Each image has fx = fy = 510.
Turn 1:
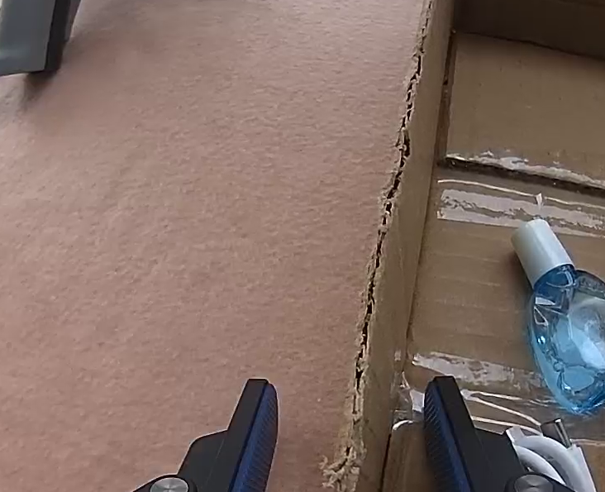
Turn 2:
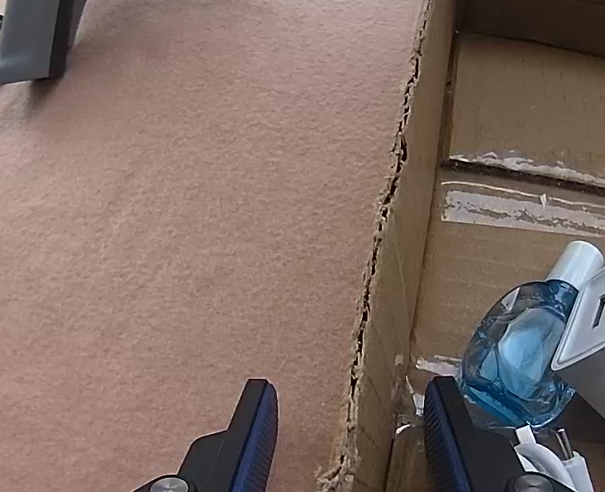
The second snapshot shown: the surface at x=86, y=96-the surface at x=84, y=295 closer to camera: surface at x=84, y=295
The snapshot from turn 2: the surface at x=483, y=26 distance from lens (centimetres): 17.2
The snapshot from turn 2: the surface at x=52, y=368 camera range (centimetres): 13.3
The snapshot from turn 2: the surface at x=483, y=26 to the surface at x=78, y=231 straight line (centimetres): 16.1
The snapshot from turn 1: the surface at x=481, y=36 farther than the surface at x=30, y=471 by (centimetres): 5.9
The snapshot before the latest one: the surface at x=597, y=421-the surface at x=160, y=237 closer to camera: surface at x=597, y=421
